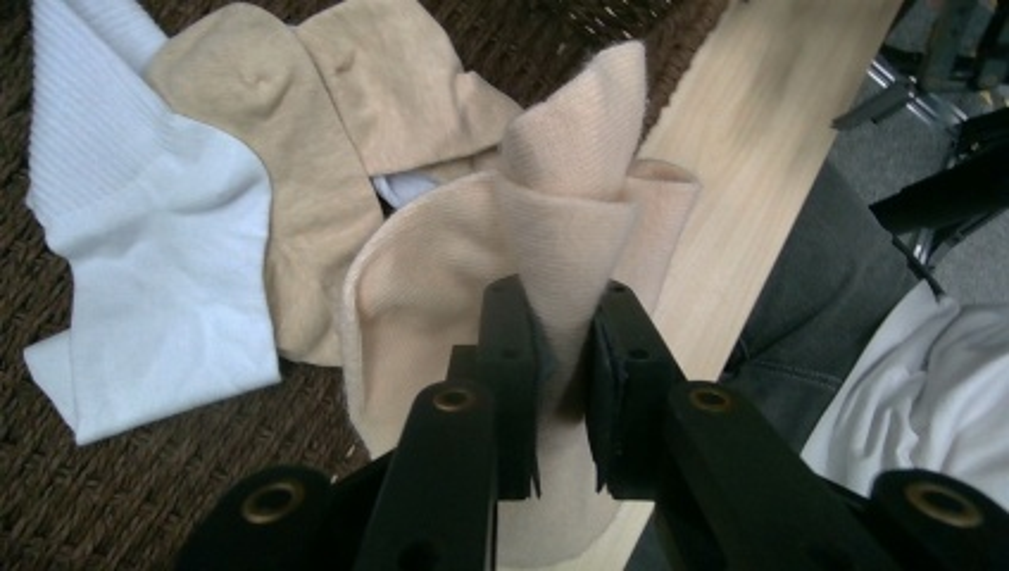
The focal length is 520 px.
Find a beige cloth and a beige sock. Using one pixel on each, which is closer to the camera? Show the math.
Beige cloth: at (569, 220), depth ≈ 8.7 cm
Beige sock: at (424, 115), depth ≈ 23.9 cm
Depths: 8.7 < 23.9
Closer: beige cloth
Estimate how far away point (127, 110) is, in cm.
21.0
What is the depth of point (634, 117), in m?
0.089
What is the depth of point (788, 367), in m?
0.422
